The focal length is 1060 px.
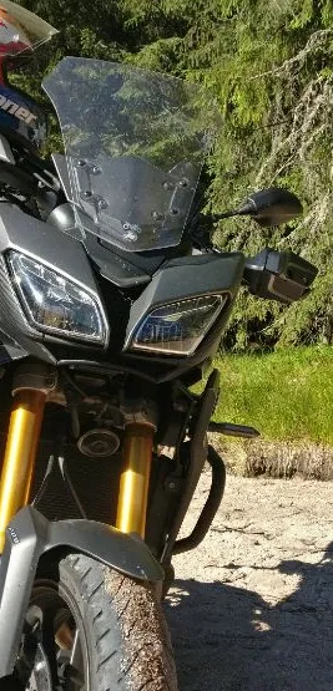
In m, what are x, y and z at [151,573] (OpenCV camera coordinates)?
(-0.03, 0.45, 2.12)

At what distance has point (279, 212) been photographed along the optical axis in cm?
285

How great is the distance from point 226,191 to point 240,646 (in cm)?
843

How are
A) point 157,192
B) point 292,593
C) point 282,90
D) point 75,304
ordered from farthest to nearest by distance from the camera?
point 282,90 > point 292,593 > point 157,192 > point 75,304

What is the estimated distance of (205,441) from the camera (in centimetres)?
277

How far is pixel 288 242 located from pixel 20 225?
29.6 feet

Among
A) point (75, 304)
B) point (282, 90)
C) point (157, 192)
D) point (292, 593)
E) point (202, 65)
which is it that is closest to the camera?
point (75, 304)

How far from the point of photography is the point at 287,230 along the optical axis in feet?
44.8

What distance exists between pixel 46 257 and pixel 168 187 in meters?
0.55

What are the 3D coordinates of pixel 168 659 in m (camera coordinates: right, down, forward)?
(0.00, 0.60, 2.05)

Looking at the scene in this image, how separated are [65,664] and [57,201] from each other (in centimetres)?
124

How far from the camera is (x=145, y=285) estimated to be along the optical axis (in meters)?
2.43

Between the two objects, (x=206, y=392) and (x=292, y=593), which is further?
(x=292, y=593)

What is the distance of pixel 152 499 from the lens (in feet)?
9.33

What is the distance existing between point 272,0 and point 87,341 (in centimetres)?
836

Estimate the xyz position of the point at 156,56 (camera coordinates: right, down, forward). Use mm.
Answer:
(-178, -5166, 18777)

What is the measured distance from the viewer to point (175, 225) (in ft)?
8.68

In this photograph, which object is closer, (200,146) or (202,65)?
(200,146)

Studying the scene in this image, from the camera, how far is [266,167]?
10.5 meters

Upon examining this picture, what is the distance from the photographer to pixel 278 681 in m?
3.51

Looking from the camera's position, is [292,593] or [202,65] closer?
[292,593]

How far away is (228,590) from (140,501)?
2.23 meters

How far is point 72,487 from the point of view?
2707 mm
